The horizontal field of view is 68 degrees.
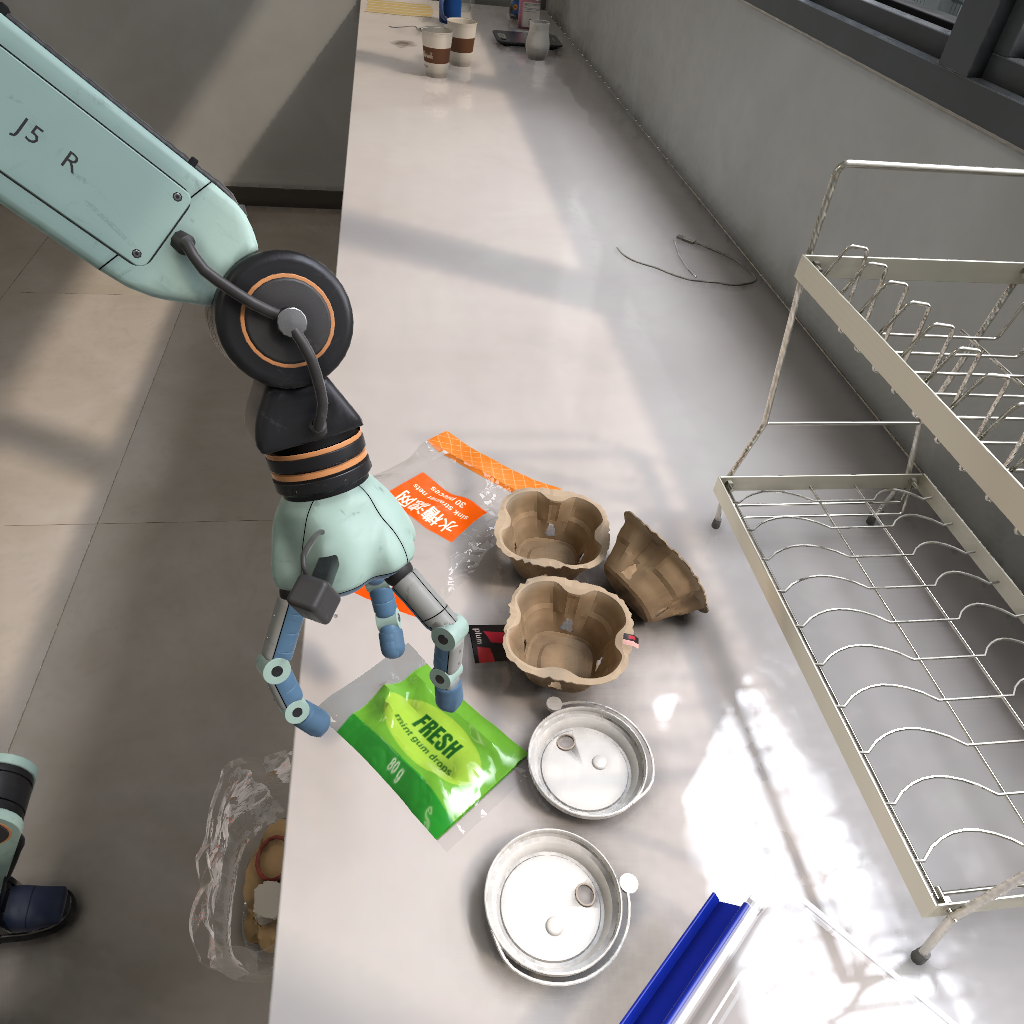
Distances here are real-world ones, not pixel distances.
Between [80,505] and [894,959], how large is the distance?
6.480 ft

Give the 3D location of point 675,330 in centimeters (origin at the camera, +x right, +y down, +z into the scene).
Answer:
(24.8, -27.5, 114.3)

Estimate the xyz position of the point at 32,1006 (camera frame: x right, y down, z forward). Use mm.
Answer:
(-720, 743, 1135)

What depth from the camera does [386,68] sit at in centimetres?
212.9

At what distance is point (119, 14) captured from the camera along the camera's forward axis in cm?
286.5

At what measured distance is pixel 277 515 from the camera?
0.463 metres

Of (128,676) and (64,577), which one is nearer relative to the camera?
(128,676)

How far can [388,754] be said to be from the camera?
579 mm

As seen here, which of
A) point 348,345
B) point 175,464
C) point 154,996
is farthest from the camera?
point 175,464

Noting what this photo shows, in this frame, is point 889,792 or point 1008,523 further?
point 1008,523

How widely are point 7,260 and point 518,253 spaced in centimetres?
247.7

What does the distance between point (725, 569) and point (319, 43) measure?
122.51 inches

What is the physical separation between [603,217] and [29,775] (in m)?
1.307

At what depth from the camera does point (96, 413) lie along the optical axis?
7.201 feet

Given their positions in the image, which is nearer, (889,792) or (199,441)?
(889,792)

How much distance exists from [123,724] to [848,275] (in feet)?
4.869

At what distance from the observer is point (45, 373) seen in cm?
231.6

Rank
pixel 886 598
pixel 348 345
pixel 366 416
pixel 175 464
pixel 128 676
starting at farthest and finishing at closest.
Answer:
pixel 175 464, pixel 128 676, pixel 366 416, pixel 886 598, pixel 348 345

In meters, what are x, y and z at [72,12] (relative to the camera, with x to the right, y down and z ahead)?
(-1.654, -1.880, 2.842)

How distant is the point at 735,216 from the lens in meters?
1.415

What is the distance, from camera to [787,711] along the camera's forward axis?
2.142 ft

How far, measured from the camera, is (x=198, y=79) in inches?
119.72

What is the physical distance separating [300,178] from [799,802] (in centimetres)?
344.1
